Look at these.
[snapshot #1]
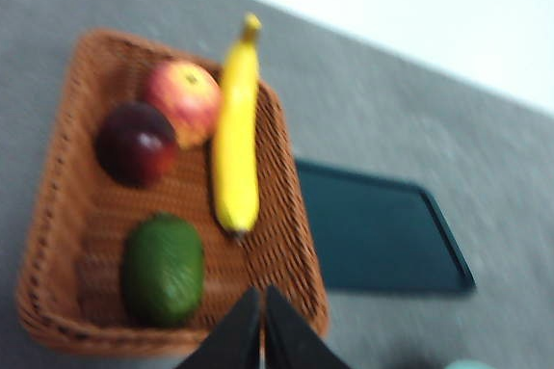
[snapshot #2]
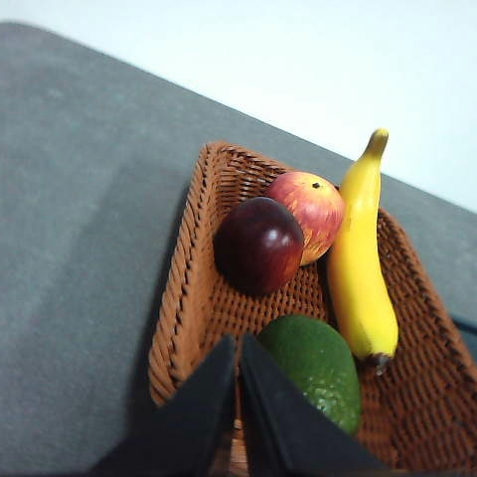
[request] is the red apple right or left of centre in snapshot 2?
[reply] right
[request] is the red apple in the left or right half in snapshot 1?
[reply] left
